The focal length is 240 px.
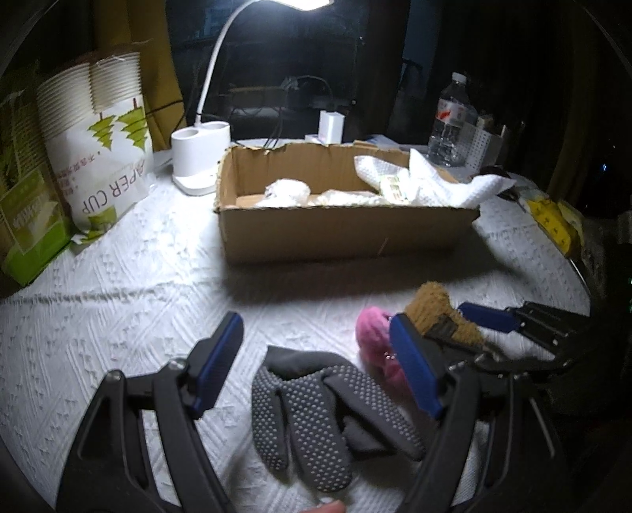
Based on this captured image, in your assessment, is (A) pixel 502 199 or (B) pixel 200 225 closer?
(B) pixel 200 225

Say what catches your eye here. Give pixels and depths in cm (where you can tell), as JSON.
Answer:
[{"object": "water bottle", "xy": [450, 118]}, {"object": "brown plush", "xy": [439, 312], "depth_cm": 15.9}, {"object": "paper cup pack", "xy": [99, 138]}, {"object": "pink furry toy", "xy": [375, 343], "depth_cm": 13.0}, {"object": "cardboard box", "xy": [348, 233], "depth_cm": 20.0}, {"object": "green carton", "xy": [28, 205]}]

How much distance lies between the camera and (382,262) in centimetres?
23.4

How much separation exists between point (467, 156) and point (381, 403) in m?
0.614

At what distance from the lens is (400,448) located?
0.277ft

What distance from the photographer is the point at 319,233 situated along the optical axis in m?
0.195

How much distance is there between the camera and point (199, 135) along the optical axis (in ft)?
0.898

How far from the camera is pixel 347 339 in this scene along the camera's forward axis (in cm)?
17.2

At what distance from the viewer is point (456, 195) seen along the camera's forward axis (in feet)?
0.697

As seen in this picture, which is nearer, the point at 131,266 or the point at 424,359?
the point at 424,359

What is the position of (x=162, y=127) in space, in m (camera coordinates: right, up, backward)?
(-0.281, 0.236, -0.339)

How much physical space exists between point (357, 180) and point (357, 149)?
4.2 centimetres

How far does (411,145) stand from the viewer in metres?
0.530

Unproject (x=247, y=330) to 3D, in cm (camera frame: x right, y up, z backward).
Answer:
(-4.9, -5.6, -16.7)

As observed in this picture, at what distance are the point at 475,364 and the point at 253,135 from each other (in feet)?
1.600

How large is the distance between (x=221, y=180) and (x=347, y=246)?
127mm

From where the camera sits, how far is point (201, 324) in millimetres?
164

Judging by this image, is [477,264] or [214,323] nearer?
[214,323]
